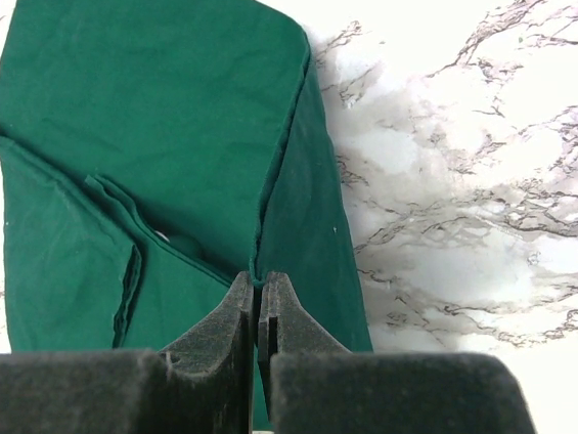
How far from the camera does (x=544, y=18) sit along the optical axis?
0.243 metres

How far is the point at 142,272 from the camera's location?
0.330 m

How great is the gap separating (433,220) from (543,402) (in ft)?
0.435

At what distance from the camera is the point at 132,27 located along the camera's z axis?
0.383 meters

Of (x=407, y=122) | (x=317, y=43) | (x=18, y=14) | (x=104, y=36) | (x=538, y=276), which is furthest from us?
(x=18, y=14)

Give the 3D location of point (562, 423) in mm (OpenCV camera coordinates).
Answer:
(169, 128, 246)

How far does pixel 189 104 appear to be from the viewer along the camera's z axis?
1.167 feet

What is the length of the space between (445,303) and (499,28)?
17.8 centimetres

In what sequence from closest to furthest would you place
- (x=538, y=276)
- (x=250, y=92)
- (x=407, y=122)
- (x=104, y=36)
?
(x=538, y=276) < (x=407, y=122) < (x=250, y=92) < (x=104, y=36)

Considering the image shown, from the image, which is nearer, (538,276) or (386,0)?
(538,276)

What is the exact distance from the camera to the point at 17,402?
0.030 meters

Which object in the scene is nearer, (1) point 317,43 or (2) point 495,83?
(2) point 495,83

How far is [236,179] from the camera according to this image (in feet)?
1.104

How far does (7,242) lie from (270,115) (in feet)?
1.090

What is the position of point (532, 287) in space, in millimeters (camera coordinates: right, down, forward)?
(152, 44, 250)

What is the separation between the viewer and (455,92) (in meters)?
0.265

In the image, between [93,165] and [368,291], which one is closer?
[368,291]

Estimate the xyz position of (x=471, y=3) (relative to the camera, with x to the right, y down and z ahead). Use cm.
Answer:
(11.6, -13.5, 26.0)

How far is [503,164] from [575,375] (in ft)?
0.444

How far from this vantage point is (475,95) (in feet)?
0.853

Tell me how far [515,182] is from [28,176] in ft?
1.529

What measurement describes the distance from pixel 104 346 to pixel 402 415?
1.239 ft

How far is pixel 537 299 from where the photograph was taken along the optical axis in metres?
0.249
